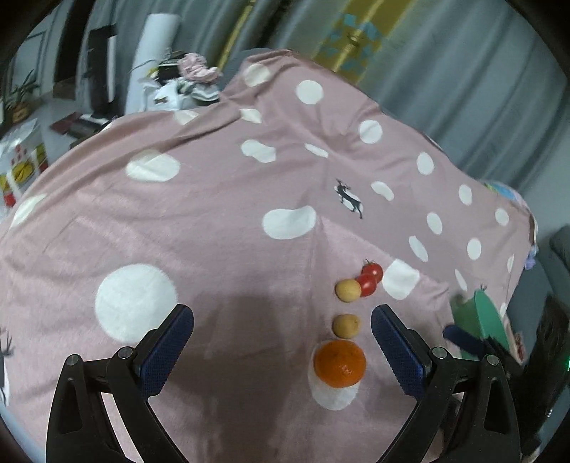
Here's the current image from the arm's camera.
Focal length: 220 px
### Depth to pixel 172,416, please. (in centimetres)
9.8 cm

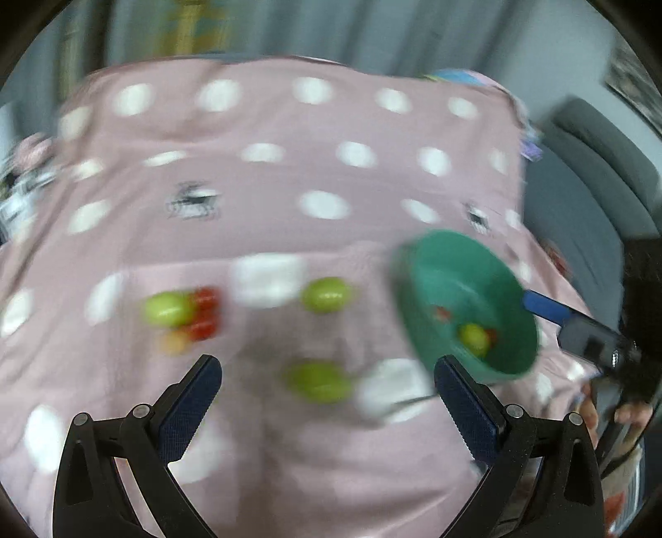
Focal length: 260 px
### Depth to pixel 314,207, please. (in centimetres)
37.7 cm

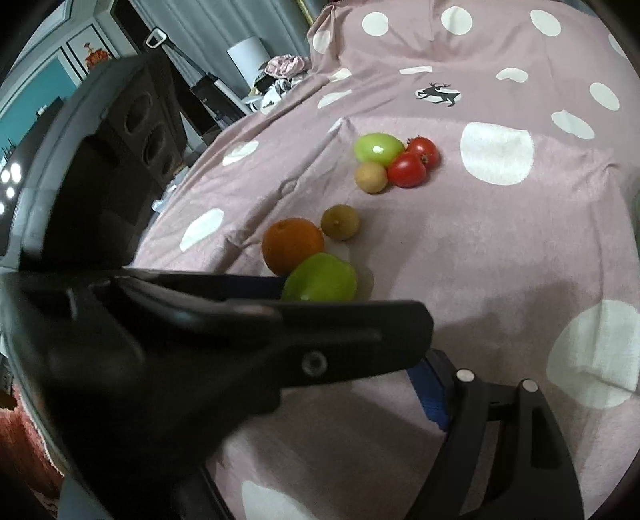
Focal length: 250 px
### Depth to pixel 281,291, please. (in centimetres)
14.7 cm

